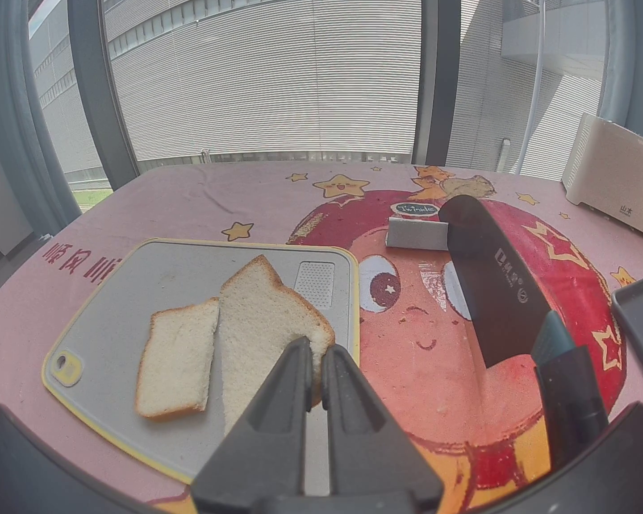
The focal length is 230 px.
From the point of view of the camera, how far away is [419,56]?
53.4 centimetres

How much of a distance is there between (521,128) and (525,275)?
35.55 inches

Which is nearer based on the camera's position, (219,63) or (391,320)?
(391,320)

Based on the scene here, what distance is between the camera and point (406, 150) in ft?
2.488

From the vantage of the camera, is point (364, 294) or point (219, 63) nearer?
point (364, 294)

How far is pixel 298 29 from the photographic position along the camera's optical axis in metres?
0.535

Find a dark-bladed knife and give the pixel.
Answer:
[498,293]

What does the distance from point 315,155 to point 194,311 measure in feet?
2.681

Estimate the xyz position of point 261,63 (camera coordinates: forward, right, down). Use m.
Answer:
(0.627, -0.210, -0.669)

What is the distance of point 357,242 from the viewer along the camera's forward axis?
0.236 metres

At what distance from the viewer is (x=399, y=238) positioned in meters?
0.217

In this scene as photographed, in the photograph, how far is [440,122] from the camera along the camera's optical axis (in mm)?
534

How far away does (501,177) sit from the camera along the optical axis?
1.159 ft

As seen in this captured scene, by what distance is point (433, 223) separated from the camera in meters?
0.207

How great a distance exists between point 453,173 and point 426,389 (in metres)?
0.374

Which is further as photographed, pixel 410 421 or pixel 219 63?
pixel 219 63

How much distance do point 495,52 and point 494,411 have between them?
92.4cm

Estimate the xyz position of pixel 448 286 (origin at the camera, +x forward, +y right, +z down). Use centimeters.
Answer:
(18.5, 10.8, 2.8)
